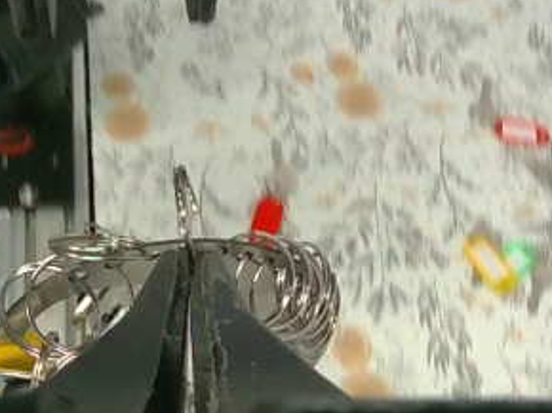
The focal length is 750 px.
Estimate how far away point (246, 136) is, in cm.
62.9
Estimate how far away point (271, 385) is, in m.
0.08
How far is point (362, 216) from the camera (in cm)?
59.3
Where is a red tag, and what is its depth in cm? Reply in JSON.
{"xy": [522, 132], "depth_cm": 63.7}
